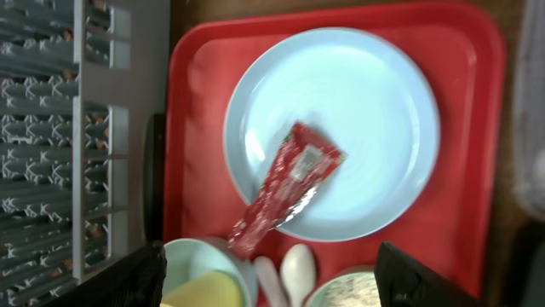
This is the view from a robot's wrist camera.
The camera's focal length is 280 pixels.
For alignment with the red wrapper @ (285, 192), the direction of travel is right.
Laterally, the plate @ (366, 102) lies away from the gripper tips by 84mm right.
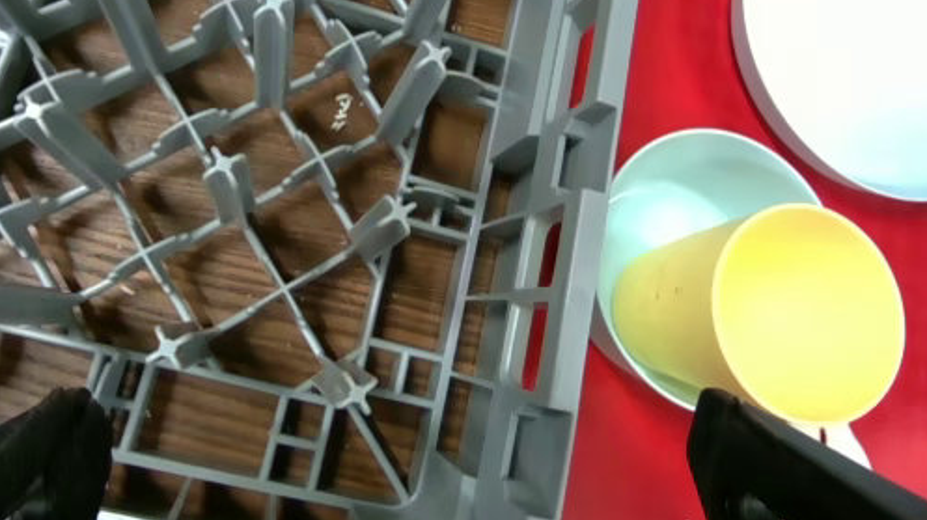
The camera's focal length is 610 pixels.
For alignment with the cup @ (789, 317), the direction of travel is right.
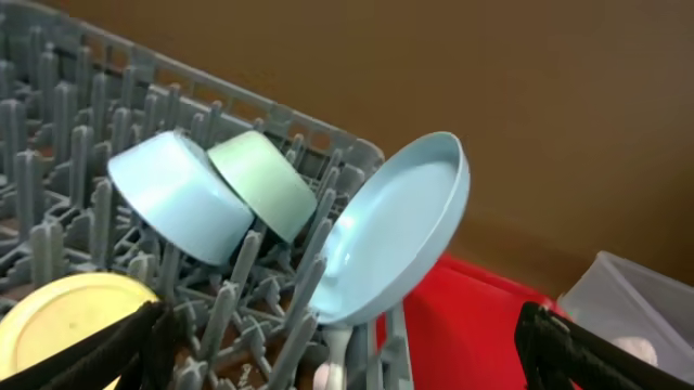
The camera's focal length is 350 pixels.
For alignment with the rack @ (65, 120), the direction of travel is left.
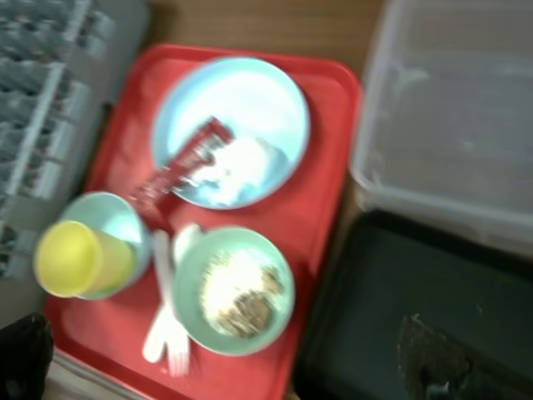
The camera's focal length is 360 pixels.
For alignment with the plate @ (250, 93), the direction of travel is right.
